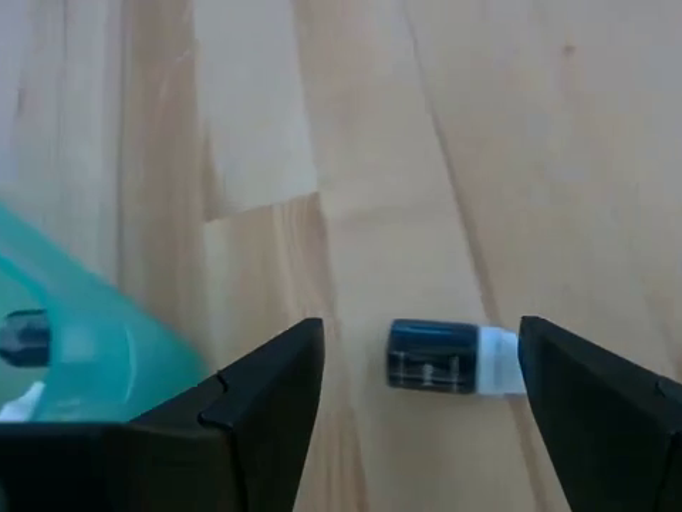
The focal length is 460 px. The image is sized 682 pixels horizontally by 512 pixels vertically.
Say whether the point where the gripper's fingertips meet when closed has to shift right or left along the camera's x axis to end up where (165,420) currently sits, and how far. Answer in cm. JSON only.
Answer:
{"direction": "left", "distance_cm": 4.3}

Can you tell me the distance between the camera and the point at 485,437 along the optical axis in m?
0.12

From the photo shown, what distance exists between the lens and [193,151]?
183 millimetres

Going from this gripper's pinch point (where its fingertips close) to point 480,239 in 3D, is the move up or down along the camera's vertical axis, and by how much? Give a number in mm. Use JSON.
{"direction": "up", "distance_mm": 25}

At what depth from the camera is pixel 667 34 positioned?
14.2 cm

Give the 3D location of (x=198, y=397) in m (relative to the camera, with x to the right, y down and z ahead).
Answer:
(-0.021, 0.021, 0.069)

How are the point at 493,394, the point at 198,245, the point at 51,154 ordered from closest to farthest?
the point at 493,394 < the point at 198,245 < the point at 51,154

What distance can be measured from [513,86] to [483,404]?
0.10 m

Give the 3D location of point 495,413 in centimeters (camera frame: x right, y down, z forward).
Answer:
(4.3, 4.3, 12.3)

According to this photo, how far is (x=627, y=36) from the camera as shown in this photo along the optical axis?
0.479 ft

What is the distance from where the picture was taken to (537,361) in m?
0.09

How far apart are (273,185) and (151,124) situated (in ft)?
0.21

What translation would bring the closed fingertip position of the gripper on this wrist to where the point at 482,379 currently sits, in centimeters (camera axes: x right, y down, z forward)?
(1.6, 1.1, 0.7)

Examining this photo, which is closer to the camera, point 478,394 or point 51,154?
point 478,394

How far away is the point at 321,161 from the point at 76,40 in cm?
14.6

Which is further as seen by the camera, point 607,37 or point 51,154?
point 51,154

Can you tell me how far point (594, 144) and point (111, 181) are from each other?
7.02 inches

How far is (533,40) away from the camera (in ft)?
0.51

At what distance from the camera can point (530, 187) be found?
14.0 cm

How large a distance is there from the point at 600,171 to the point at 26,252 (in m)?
0.15

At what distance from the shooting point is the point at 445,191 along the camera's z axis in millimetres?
148

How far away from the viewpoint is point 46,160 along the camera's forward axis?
0.672 ft

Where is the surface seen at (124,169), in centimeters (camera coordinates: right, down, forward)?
(-8.5, -3.4, 19.1)

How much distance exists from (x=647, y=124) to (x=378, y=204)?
88mm

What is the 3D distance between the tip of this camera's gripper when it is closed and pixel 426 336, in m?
0.01

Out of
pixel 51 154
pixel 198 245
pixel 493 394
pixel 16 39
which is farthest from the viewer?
pixel 16 39

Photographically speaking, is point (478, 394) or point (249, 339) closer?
point (478, 394)
